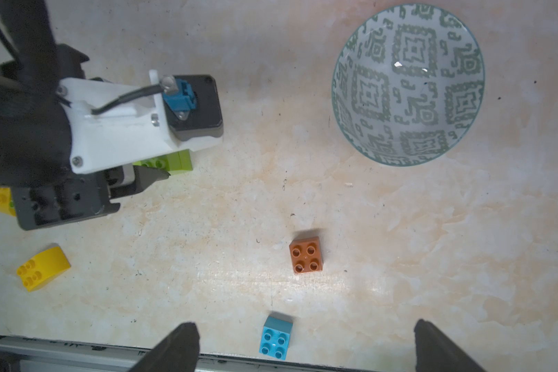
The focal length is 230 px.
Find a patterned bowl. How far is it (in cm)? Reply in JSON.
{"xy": [408, 82], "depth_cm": 21.5}
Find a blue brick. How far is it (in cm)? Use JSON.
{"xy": [276, 337], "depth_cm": 26.1}
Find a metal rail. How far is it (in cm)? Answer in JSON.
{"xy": [87, 355], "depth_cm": 32.1}
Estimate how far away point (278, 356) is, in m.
0.262
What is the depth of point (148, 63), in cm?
27.1
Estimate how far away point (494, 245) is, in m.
0.234
